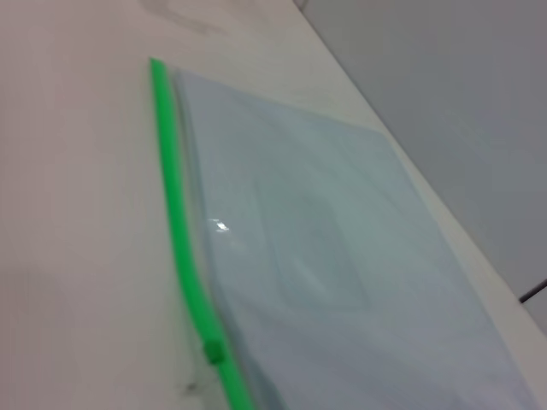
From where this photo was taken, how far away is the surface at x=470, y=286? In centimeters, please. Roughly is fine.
The depth is 38 centimeters.

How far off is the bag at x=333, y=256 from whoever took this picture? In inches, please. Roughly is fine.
13 inches from the camera.

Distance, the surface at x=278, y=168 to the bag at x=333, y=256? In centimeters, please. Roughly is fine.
Around 8 centimeters, point to point.

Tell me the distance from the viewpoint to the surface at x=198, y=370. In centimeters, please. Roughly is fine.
The surface at x=198, y=370 sits about 23 centimeters away.

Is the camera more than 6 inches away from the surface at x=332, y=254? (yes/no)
yes

